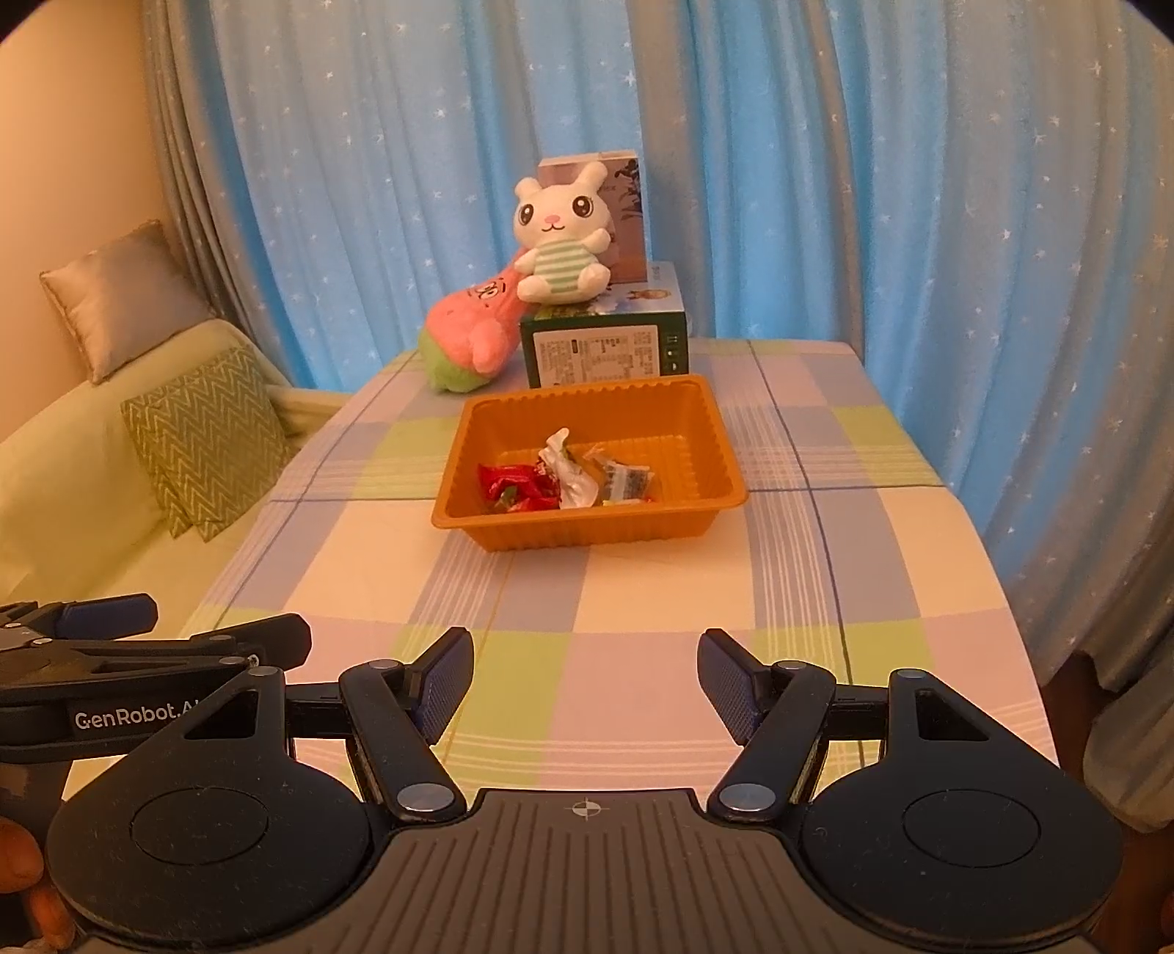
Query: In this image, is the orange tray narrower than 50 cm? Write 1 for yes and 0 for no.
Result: 1
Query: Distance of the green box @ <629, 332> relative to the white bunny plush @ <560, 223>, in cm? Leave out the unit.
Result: 16
